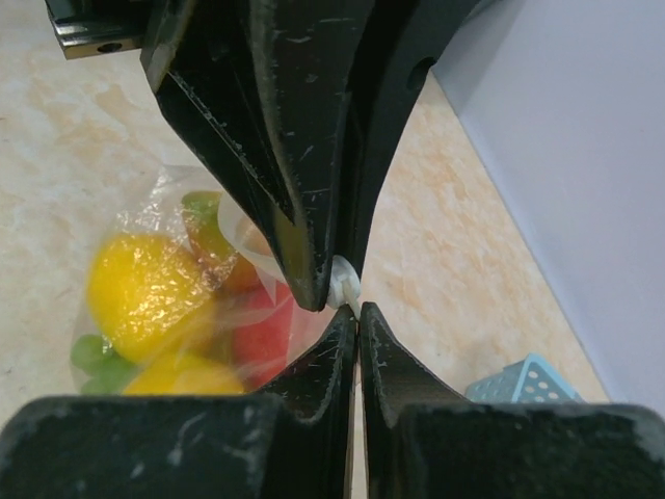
The estimated depth of point 543,336 from the camera is 54.4 cm.
Straight-line distance, point 56,139 to point 543,336: 54.6 cm.
Depth comparison of point 570,254 and point 638,78: the farther is point 570,254.
